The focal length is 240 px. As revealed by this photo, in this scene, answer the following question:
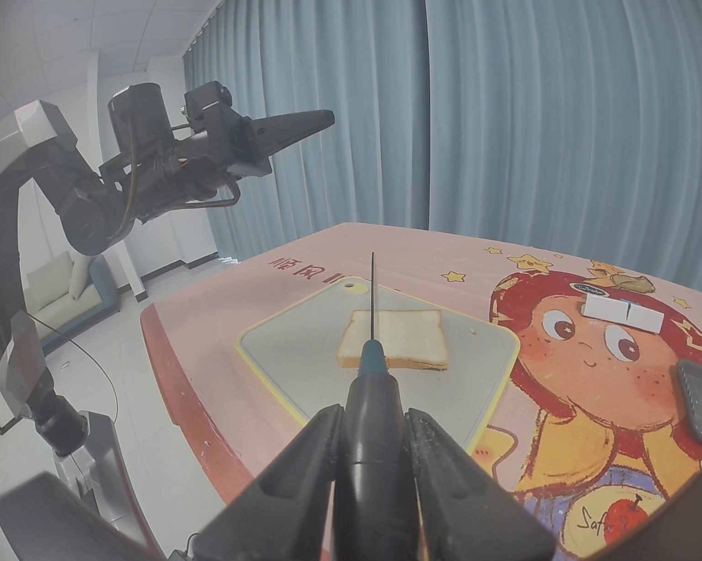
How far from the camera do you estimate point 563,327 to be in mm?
205

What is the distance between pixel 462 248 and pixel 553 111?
741 millimetres

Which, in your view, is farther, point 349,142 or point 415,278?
point 349,142

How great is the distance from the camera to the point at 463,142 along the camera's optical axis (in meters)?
0.840

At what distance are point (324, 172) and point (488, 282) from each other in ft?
4.306

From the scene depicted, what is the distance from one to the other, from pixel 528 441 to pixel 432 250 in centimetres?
38.1

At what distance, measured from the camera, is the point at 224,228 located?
2.700 m

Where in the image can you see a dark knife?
(372, 305)

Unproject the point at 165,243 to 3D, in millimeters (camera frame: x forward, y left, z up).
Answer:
(2841, 2563, 521)

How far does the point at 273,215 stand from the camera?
6.305 feet

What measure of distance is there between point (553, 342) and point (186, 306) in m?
0.513

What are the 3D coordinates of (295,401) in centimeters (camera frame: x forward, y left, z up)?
(18.1, 4.7, -9.8)

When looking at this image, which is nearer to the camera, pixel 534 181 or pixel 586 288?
pixel 586 288

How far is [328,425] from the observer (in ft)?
0.247

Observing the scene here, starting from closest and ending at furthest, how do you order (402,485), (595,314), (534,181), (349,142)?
1. (402,485)
2. (595,314)
3. (534,181)
4. (349,142)

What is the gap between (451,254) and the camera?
425 millimetres

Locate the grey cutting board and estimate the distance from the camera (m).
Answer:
(295, 349), 0.239 m

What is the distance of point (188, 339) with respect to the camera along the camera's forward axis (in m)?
0.275

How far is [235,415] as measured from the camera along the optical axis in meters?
0.172
